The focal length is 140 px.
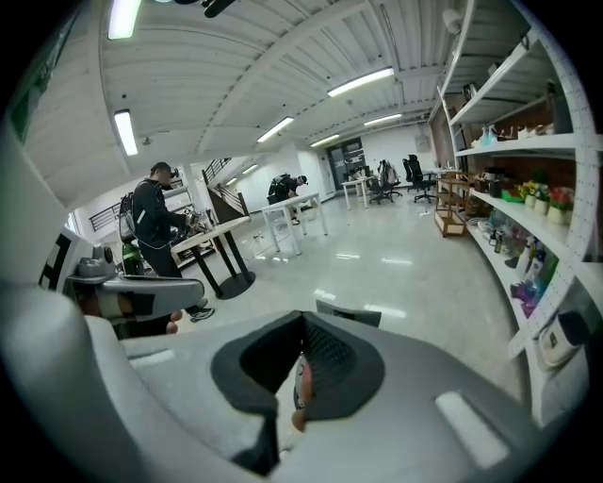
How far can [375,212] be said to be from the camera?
9.733 feet

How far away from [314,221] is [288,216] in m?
1.832

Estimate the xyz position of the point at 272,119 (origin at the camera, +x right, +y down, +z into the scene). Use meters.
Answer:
(-0.784, -3.124, 2.905)

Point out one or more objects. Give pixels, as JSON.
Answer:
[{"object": "drum", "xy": [301, 387]}]

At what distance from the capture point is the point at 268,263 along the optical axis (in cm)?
200.8

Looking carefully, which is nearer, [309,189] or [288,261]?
[288,261]

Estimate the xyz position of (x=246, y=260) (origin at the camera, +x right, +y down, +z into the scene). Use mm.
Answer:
(-982, 321, 2326)

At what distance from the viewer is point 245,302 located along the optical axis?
1.324m

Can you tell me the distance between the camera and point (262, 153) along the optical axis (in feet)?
15.018

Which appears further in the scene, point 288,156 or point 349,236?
point 288,156

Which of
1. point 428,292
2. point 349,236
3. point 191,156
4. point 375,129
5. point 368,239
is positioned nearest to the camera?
point 428,292

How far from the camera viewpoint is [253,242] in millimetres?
3167

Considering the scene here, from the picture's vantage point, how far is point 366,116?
11.382 feet

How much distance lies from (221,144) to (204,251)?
303.8 cm

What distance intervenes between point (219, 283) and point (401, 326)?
2148 mm

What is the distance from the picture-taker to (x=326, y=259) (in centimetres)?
170.6

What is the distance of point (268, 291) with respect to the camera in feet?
4.596

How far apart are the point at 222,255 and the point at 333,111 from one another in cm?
447.0
